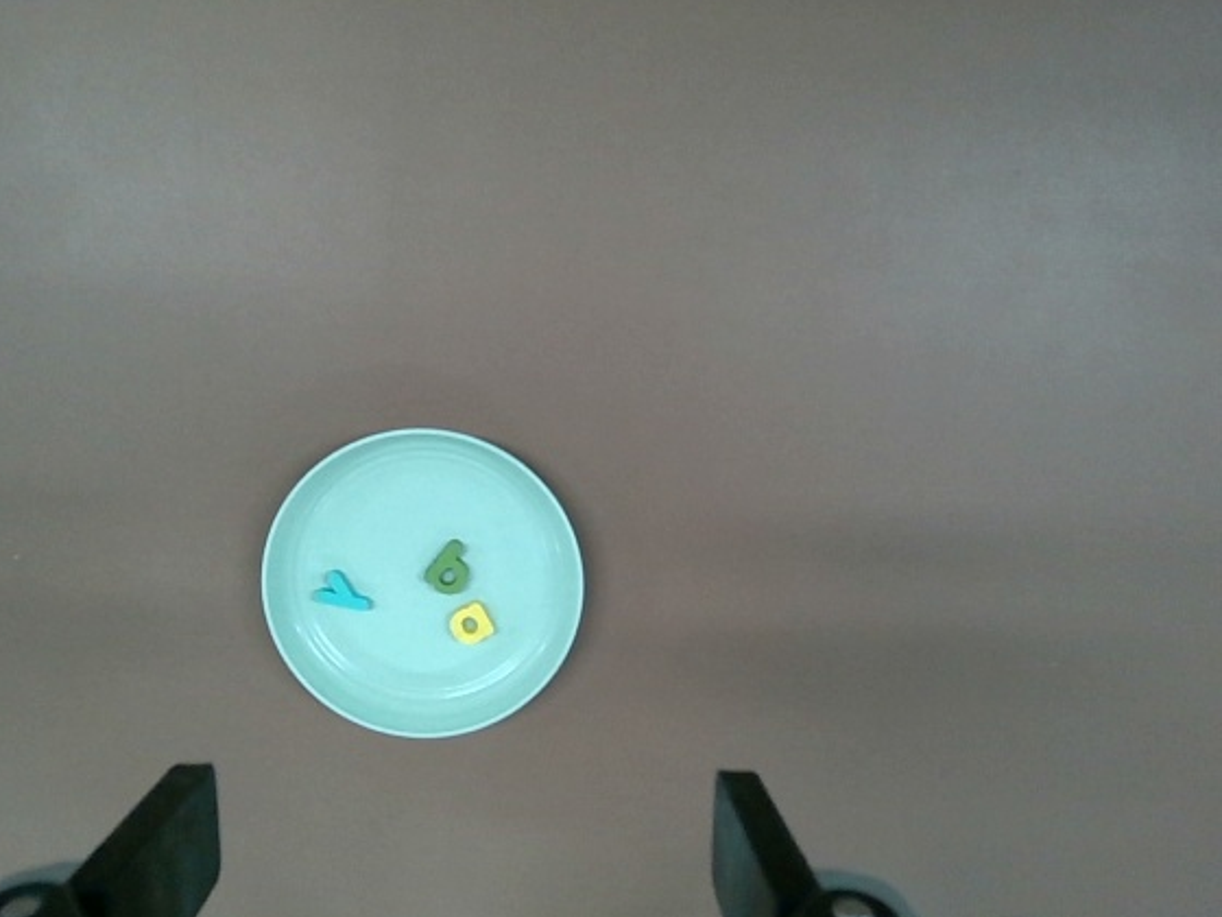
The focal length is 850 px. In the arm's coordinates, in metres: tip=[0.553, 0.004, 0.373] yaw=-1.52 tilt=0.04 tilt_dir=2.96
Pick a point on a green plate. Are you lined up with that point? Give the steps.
Green plate: at (295, 610)
Spot straight below the gripper: (511, 487)
Offset right in the picture: about -0.139 m
Offset up in the picture: about -0.078 m
Picture right, in the arm's axes = (cos(yaw), sin(yaw)) = (cos(-1.52), sin(-1.52)) = (0.051, -0.999)
Picture up, in the arm's axes = (-sin(yaw), cos(yaw)) = (0.999, 0.051)
Move = offset right * picture right + offset up * picture up = -0.139 * (0.051, -0.999) + (-0.078) * (0.999, 0.051) = (-0.085, 0.135) m
Target = tip + move = (0.553, 0.004) + (-0.085, 0.135) = (0.468, 0.139) m
Length of the move = sqrt((-0.085)^2 + 0.135^2) = 0.160 m
Lined up (within 0.02 m)? 0.160 >= 0.02, so no
